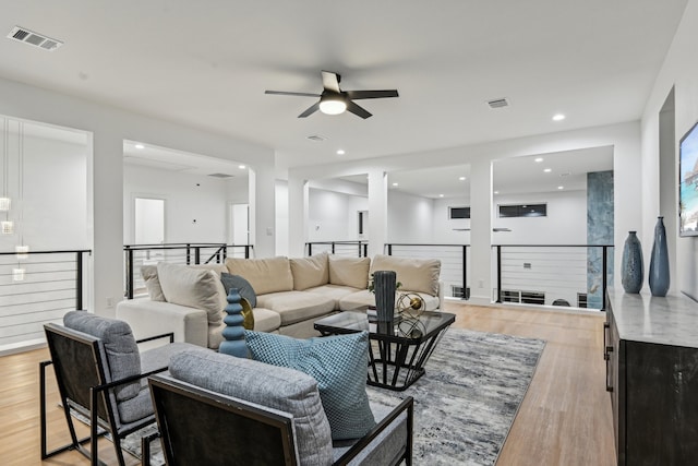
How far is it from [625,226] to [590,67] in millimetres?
2517

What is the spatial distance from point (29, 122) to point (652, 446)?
17.3 ft

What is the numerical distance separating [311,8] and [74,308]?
4.38 m

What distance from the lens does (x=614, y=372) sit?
74.5 inches

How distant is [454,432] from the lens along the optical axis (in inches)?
86.3

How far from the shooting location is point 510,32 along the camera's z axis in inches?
111

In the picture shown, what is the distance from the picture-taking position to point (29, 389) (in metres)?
2.84

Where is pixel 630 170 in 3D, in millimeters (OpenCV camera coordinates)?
(3563, -786, 4914)

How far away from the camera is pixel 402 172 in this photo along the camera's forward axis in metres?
7.62

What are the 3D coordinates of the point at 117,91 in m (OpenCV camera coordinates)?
(-2.35, -1.44, 3.94)

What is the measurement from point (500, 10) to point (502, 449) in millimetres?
2639

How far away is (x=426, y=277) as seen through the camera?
440cm

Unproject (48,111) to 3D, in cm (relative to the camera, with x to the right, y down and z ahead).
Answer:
(-301, -121, 390)

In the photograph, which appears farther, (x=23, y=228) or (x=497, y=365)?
(x=23, y=228)

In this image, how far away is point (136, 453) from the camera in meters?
1.97

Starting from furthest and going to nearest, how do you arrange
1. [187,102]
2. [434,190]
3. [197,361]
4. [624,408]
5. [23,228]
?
1. [434,190]
2. [23,228]
3. [187,102]
4. [624,408]
5. [197,361]

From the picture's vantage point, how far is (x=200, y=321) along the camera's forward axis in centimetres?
282

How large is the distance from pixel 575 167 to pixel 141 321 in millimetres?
7847

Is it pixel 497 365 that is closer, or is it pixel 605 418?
pixel 605 418

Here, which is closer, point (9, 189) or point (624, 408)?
point (624, 408)

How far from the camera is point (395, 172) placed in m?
7.38

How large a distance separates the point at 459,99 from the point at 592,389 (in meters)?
2.97

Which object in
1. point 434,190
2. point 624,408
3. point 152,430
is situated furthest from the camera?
point 434,190
